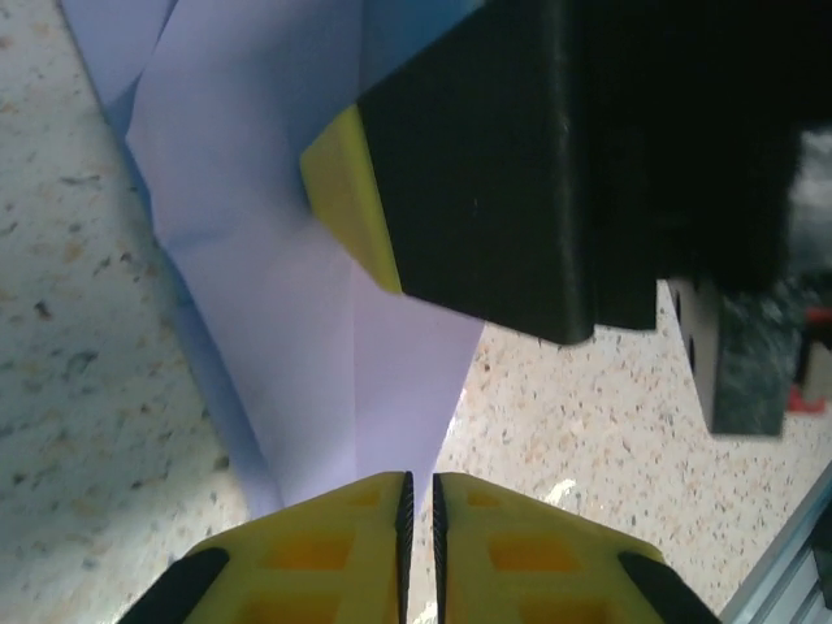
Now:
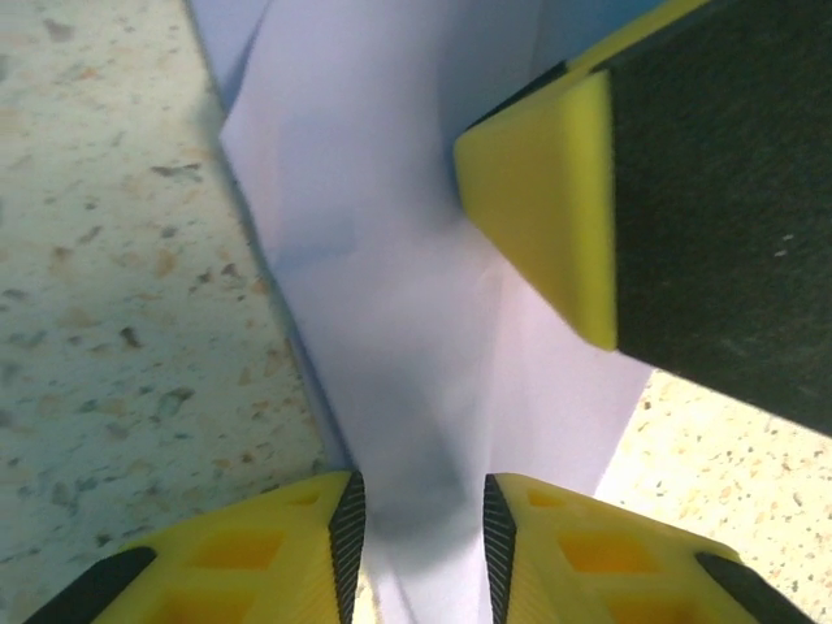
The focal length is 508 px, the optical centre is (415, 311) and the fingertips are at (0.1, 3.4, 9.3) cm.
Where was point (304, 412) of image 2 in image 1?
[192, 370]
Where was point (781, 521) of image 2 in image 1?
[615, 465]
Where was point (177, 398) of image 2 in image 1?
[83, 359]
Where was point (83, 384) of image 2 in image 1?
[3, 347]
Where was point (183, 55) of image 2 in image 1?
[83, 94]
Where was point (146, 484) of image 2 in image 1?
[57, 430]
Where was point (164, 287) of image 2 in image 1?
[71, 271]
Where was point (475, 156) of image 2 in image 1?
[310, 172]
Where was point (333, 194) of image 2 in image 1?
[213, 199]
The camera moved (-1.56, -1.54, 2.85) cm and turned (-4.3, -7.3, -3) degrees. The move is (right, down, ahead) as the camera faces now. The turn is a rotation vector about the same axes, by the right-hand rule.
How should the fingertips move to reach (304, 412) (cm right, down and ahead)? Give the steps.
Same point in image 1: (192, 370)
Lens distortion: small
With the camera's turn undone = (192, 370) rotated by (4.3, 7.3, 3) degrees = (265, 320)
Disparity in y = 320 − 412 = -92 px
Pixels from centre = 320 − 311 = 9 px
Depth = (focal length × move down − pixels from centre × move ahead) / disparity = (508 × (-1.54) − 9 × 2.85) / (-92) = (-782.32 − 25.65) / (-92) = -807.97 / (-92) = 8.8 cm
Right of the camera = (x − centre x) × depth / focal length = (304 − 415) × 8.8 / 508 = -1.9 cm
Down from the camera = (y − centre y) × depth / focal length = (412 − 311) × 8.8 / 508 = 1.7 cm
Offset = (right, down, depth) − fingertips = (-1.9, 1.7, 8.8) − (0.1, 3.4, 9.3) = (-2.0, -1.7, -0.5) cm
Is that point where the fingertips would close? maybe
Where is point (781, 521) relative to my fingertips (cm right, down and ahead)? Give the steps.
Same point in image 1: (615, 465)
Lens distortion: small
With the camera's turn undone = (615, 465) rotated by (4.3, 7.3, 3) degrees = (681, 444)
Disparity in x = 681 − 781 = -100 px
Pixels from centre = 681 − 415 = 266 px
Depth = (focal length × move right − pixels from centre × move ahead) / disparity = (508 × (-1.56) − 266 × 2.85) / (-100) = (-792.48 − 758.1) / (-100) = -1550.58 / (-100) = 15.5 cm
Right of the camera ≈ 11.3 cm
Down from the camera ≈ 6.5 cm
Offset = (right, down, depth) − fingertips = (11.3, 6.5, 15.5) − (0.1, 3.4, 9.3) = (11.2, 3.1, 6.2) cm
Is that point where the fingertips would close? no
